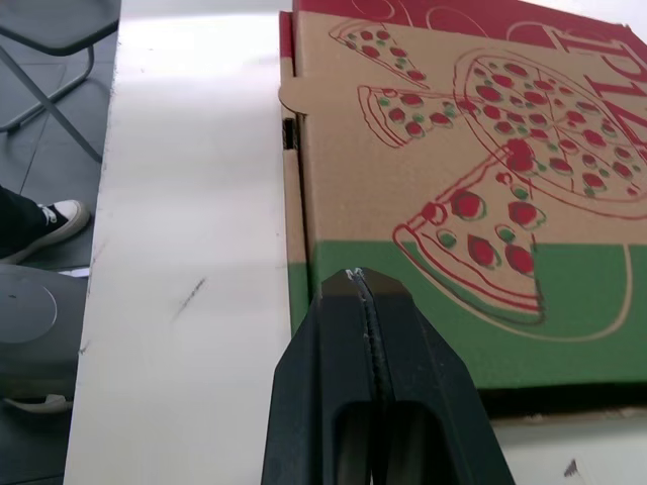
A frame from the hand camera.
Q: Determine whether the grey chair at (60, 21) or the surface at (614, 257) is closer to the camera.
A: the surface at (614, 257)
Q: Which has more distance from the camera: the surface at (23, 182) or the surface at (373, 108)?
A: the surface at (23, 182)
Q: What is the Euclidean distance between the surface at (373, 108) and the surface at (23, 182)?
A: about 127.3 centimeters
Q: From where the camera stands, is the surface at (102, 232) or the surface at (170, 451) closer?
A: the surface at (170, 451)
Q: please estimate depth for the surface at (116, 139)
A: about 22.2 centimeters
Q: What's the range from the camera to the surface at (347, 208)?
A: about 12.3 centimeters
Q: Can you estimate how far the grey chair at (60, 21) is from the surface at (170, 451)?
A: about 102.1 centimeters
